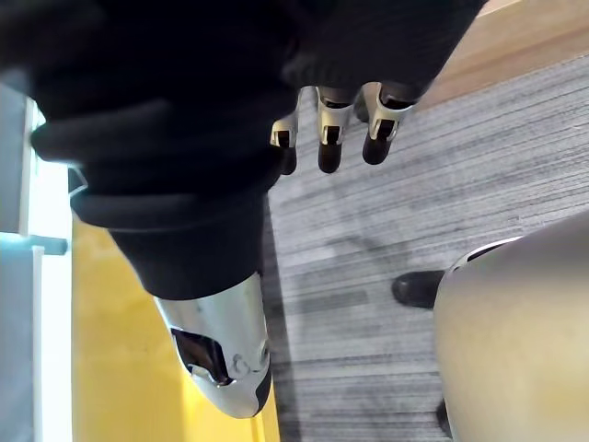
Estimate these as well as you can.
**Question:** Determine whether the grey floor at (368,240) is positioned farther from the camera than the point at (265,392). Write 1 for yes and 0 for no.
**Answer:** 1

